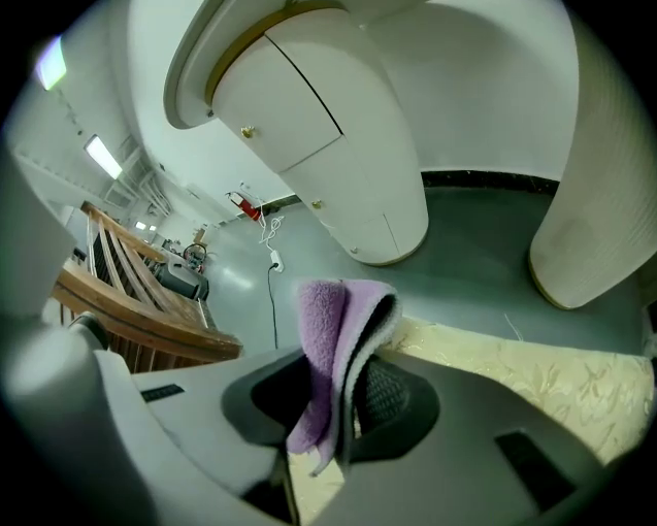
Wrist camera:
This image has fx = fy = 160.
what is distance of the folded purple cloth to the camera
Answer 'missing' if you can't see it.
Roughly 8 cm
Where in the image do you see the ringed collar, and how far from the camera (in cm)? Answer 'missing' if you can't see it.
missing
